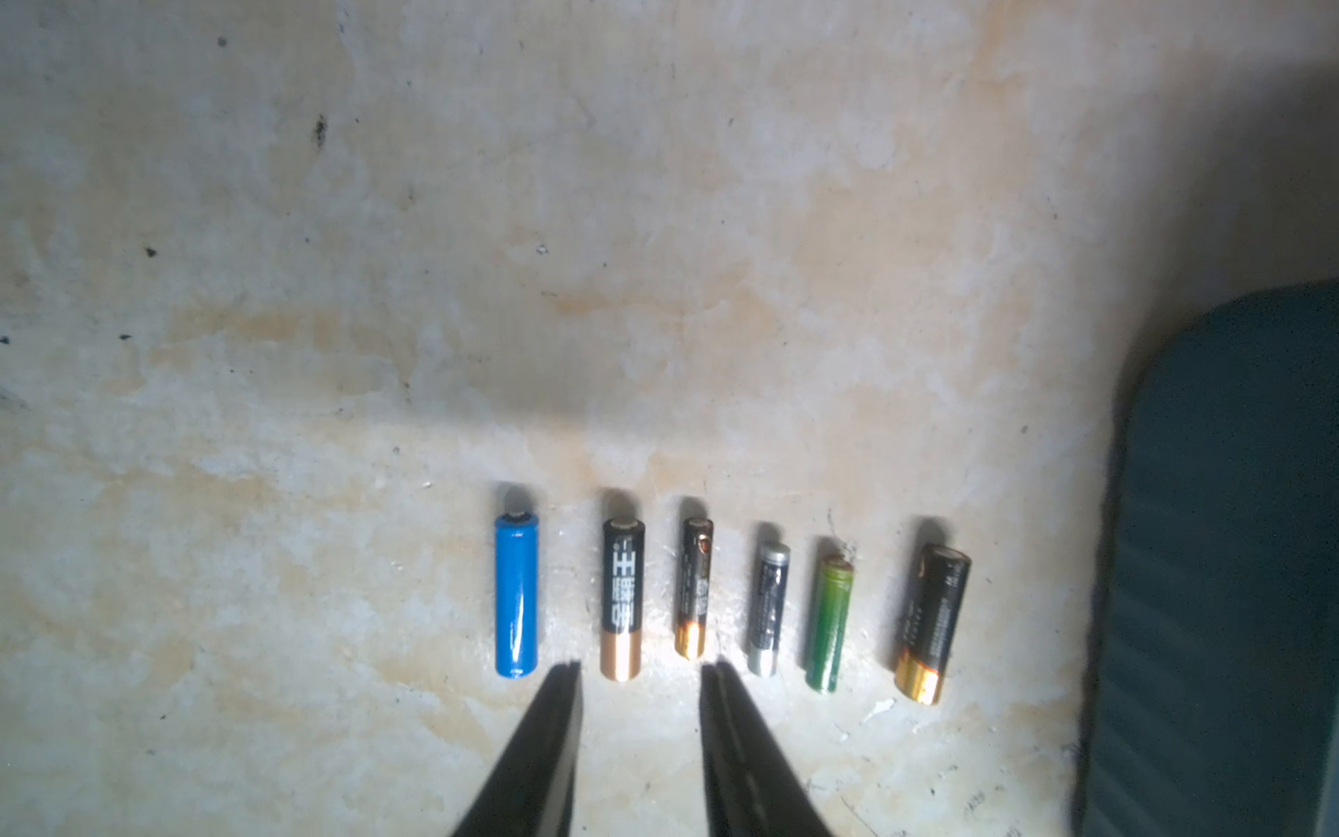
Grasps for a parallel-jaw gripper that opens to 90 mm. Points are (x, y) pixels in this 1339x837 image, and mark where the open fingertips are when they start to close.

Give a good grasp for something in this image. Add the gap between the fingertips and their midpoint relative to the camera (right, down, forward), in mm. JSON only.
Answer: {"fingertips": [[623, 471], [623, 702]], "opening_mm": 78, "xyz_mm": [-10, 54, 158]}

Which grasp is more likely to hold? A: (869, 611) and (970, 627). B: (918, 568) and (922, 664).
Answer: A

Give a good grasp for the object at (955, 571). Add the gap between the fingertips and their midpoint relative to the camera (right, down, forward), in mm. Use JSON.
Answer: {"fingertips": [[873, 611], [967, 623]], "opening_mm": 34, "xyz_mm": [93, 65, 163]}

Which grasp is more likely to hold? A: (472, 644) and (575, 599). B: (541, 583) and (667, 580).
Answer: A

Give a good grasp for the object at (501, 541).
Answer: [[467, 586], [573, 587]]

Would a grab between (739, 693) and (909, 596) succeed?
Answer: No

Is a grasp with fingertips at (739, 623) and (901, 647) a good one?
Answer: No

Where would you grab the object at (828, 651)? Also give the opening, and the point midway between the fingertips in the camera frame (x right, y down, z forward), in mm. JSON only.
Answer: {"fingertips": [[802, 710], [847, 522]], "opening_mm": 67, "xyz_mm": [59, 65, 163]}

